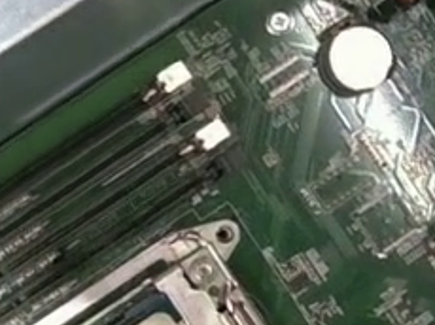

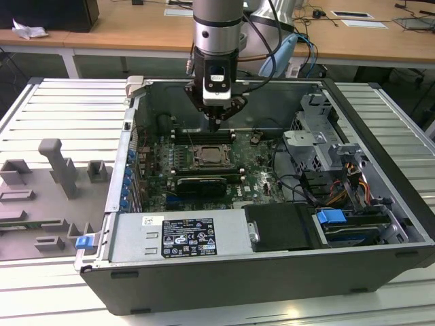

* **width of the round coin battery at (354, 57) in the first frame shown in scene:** 0.9 inches
